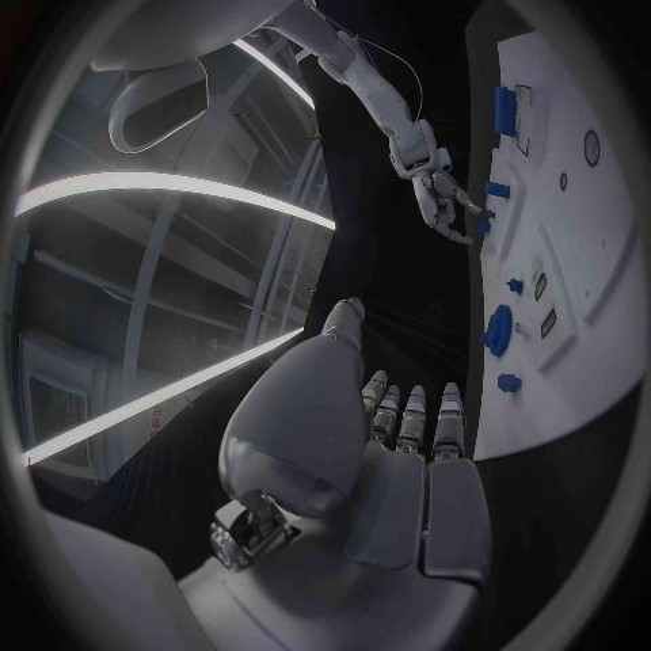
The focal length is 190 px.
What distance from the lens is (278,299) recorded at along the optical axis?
2.455 meters

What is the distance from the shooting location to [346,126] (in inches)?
38.95

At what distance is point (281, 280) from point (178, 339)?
1533mm

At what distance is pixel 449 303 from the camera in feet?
3.249

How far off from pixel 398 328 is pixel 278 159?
257.2cm

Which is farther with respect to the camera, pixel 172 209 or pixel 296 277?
pixel 296 277

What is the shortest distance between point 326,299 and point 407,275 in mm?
647

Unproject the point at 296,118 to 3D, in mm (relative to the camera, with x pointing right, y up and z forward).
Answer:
(-519, 2693, 2261)

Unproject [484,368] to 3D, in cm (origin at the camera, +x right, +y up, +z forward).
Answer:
(25.4, -5.4, 23.6)

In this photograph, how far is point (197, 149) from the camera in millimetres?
1430

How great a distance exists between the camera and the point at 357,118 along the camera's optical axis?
0.912 m

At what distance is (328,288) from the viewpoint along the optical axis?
4.990 ft

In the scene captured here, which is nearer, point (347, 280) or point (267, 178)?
point (347, 280)

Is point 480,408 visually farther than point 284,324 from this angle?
No

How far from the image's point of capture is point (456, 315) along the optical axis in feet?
3.118

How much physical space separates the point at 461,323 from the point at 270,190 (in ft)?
8.622

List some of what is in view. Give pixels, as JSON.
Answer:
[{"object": "board", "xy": [597, 257]}]

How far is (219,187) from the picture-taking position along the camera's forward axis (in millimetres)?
1253
